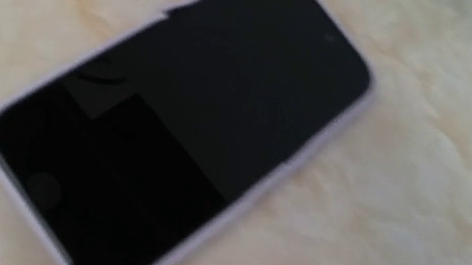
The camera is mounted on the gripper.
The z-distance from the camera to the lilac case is 7 inches.
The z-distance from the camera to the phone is 7 inches.
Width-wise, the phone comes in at 3 inches.
